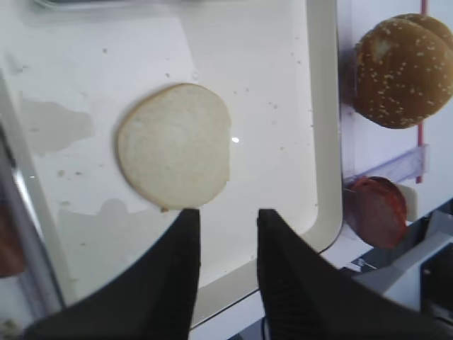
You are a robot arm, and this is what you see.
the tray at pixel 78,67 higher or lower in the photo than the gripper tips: higher
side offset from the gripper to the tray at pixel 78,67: 0.09 meters to the left
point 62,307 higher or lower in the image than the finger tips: lower
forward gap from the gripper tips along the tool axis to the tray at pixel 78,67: 0.11 meters
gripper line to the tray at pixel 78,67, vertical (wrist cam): 0.04 meters up
